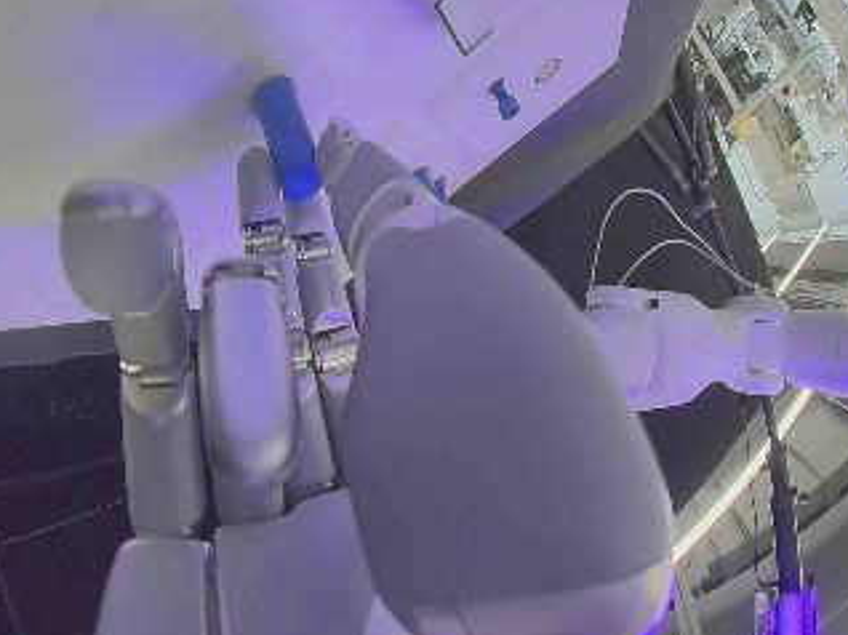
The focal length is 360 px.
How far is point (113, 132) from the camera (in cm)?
11.1
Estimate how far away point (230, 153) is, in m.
0.16
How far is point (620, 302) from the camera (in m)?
0.36
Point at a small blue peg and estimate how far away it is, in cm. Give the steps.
Location: (284, 134)
Endpoints: (268, 78), (306, 197)
Apparent size = sqrt((306 - 268)^2 + (197 - 78)^2) = 125 px
True size: about 4.6 cm
Depth = focal length * true size / apparent size = 360 * 4.6 / 125 = 13.2 cm
